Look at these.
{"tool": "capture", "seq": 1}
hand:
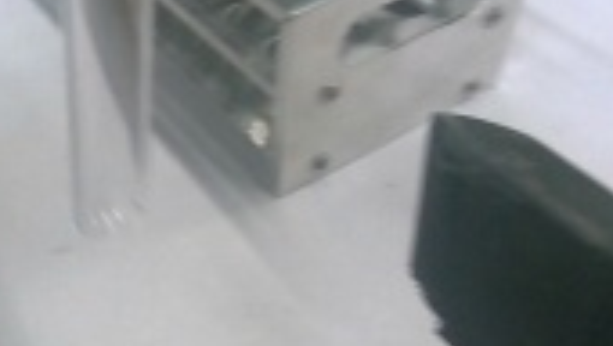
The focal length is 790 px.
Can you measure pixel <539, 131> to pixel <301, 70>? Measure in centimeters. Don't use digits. ten centimetres
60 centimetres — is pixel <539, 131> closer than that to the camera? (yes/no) yes
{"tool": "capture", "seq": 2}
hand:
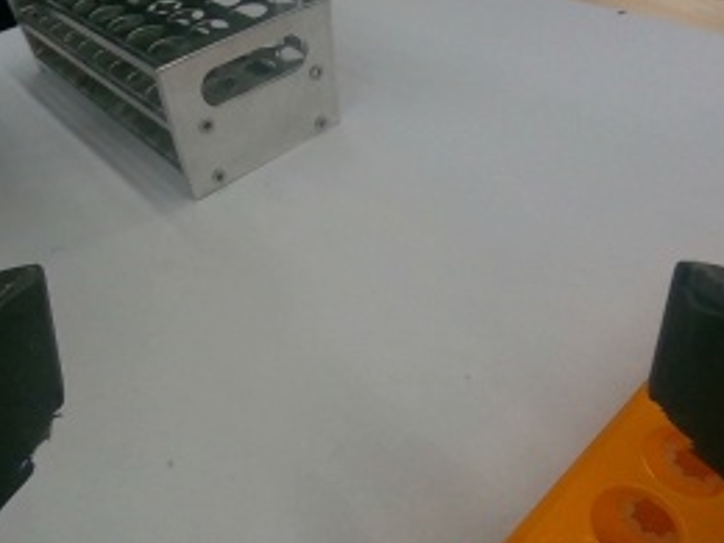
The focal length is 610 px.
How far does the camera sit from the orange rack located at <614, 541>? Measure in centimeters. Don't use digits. fourteen centimetres
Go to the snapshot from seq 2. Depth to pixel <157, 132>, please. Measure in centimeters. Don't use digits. thirty-two centimetres
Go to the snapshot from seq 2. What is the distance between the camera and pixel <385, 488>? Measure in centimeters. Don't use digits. twenty centimetres
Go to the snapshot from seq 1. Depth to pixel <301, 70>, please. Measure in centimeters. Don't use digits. twenty-four centimetres
